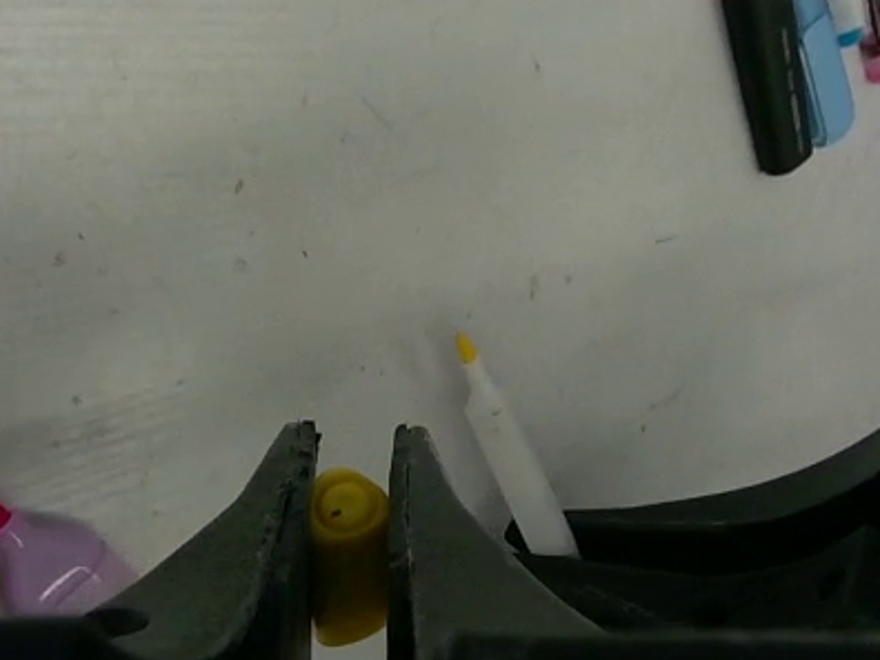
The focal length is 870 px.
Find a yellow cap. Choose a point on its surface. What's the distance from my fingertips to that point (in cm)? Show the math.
Where the fingertips would meet: pixel (372, 436), depth ≈ 14.8 cm
Yellow cap: pixel (350, 503), depth ≈ 12.3 cm
Forward = object depth - fingertip depth = 12.3 - 14.8 = -2.5 cm
Right of the fingertips ≈ -0.2 cm
Down from the fingertips ≈ 0.5 cm
Total distance = sqrt(forward^2 + right^2 + down^2) = sqrt((-2.5)^2 + (-0.2)^2 + 0.5^2) = 2.6 cm
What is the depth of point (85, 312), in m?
0.19
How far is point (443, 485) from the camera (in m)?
0.11
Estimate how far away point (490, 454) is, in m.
0.24
